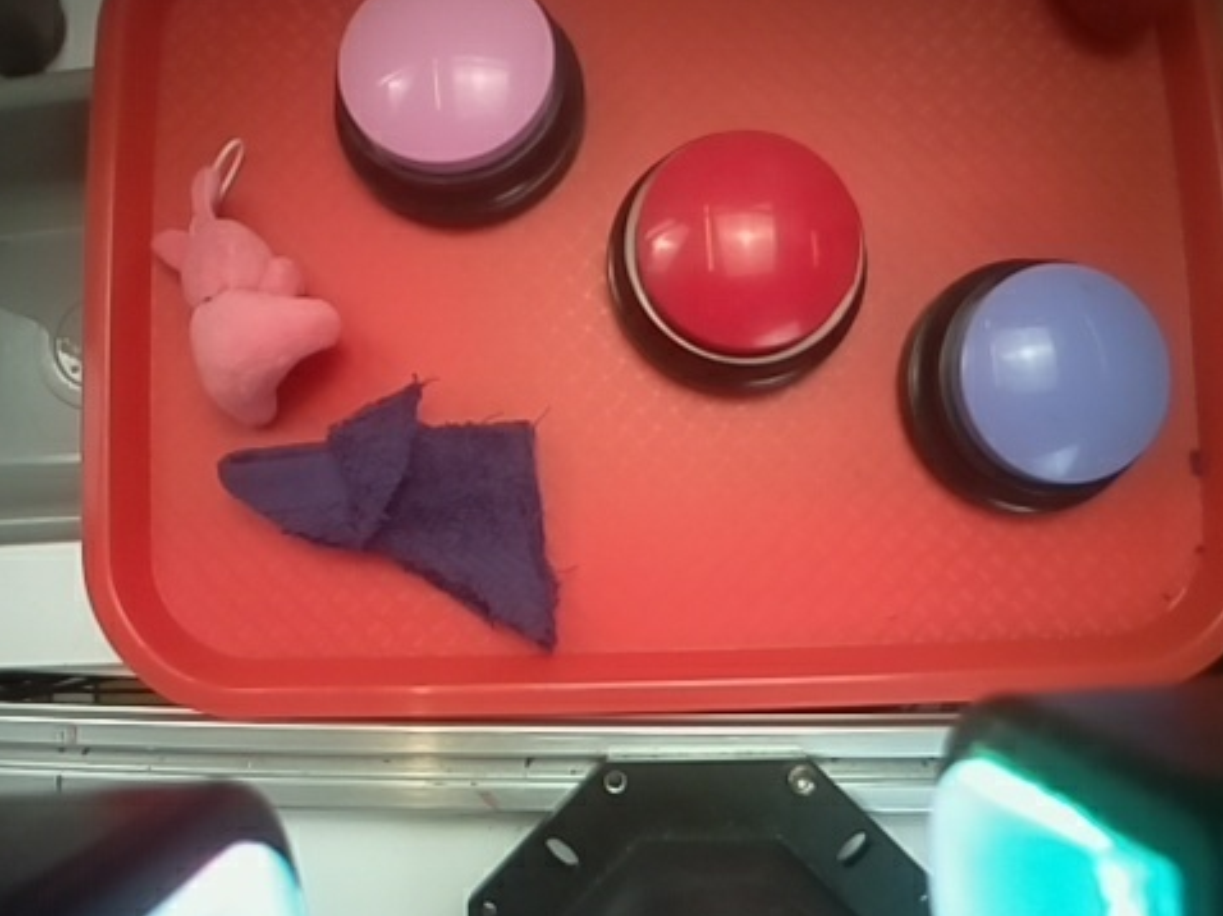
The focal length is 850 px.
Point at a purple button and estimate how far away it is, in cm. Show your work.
Pixel: (449, 47)
Edges: (339, 69), (553, 69)
Size in the image = 553 - 339 = 214 px
Physical size ≈ 6.9 cm
Depth = focal length * physical size / size in the image = 850 * 6.9 / 214 = 27.4 cm
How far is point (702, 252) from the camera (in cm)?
26.0
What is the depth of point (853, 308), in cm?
28.2
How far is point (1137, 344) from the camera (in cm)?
26.1
